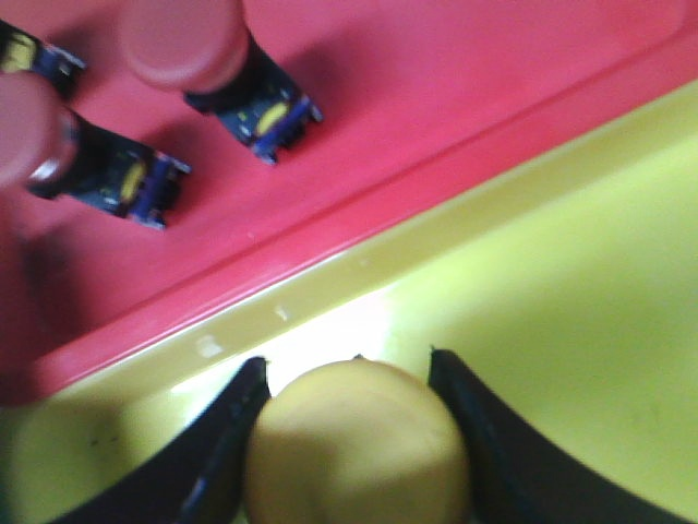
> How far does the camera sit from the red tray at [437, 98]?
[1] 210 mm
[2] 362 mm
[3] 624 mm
1
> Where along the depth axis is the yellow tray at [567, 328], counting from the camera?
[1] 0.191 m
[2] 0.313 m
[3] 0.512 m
1
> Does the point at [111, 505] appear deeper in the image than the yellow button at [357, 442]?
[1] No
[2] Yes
1
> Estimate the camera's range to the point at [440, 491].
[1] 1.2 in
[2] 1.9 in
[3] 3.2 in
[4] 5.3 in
3
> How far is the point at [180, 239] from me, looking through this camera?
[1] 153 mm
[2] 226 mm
2
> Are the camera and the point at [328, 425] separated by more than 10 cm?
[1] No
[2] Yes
1
